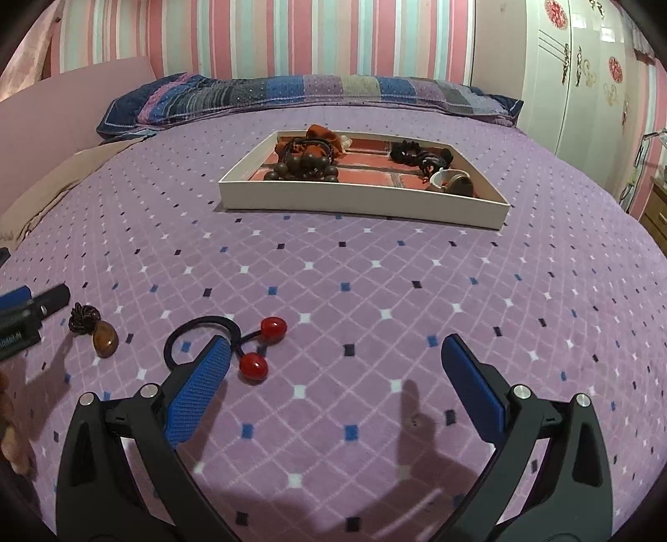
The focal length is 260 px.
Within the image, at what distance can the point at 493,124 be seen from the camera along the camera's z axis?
968mm

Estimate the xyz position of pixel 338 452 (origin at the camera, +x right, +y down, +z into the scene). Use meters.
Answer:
(0.003, 0.091, 0.101)

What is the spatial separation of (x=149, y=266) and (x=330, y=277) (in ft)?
0.561

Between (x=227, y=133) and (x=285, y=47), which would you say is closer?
(x=227, y=133)

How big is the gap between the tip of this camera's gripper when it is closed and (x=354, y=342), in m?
0.027

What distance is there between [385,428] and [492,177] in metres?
0.452

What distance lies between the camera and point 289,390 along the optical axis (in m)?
0.127

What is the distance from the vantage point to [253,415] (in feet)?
0.376

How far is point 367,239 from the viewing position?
0.229m

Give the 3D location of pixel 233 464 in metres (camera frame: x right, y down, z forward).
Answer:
(-0.049, 0.099, 0.092)

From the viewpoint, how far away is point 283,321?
0.496 feet

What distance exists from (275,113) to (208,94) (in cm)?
43.0

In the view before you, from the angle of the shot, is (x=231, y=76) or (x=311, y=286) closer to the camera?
(x=311, y=286)

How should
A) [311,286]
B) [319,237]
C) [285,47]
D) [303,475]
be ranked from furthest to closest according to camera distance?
[285,47], [319,237], [311,286], [303,475]

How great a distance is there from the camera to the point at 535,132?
0.983 metres

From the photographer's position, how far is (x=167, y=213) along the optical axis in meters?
0.274

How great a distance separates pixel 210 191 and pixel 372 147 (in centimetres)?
28.9

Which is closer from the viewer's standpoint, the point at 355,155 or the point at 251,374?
the point at 251,374

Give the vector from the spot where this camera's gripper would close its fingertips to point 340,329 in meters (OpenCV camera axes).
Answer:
(0.004, 0.003, 0.029)

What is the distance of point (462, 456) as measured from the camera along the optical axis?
92 mm

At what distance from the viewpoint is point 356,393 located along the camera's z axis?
0.126 m

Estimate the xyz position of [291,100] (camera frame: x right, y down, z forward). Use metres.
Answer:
(-0.171, -0.678, 0.894)

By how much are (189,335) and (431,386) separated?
0.155m

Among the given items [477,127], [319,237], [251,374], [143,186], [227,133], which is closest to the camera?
[251,374]

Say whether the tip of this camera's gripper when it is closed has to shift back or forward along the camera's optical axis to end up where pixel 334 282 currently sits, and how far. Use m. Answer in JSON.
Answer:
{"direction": "forward", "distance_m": 0.059}

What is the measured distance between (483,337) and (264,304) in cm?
15.3

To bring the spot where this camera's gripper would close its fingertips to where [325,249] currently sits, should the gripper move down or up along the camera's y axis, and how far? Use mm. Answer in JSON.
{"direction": "up", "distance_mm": 49}
